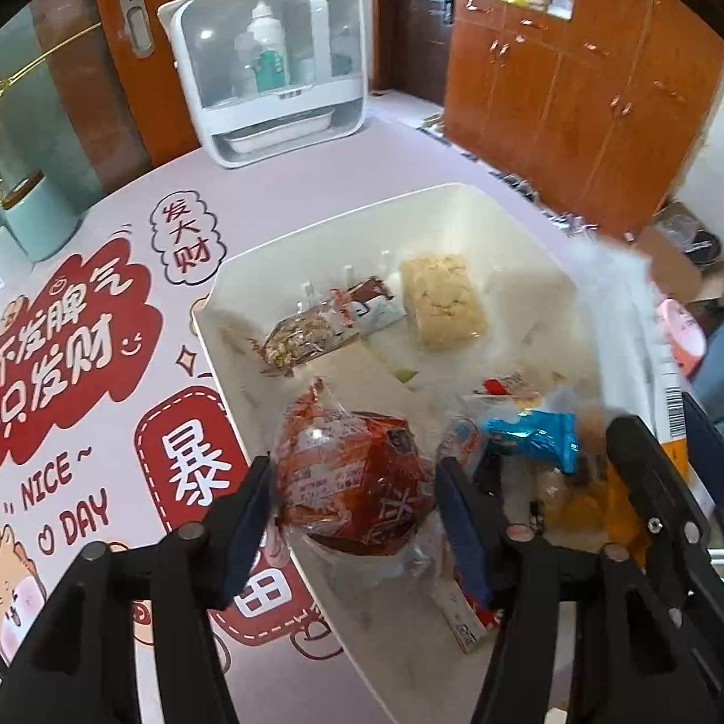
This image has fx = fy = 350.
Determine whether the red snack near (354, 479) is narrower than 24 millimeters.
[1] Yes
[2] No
2

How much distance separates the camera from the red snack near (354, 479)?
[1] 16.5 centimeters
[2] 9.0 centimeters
2

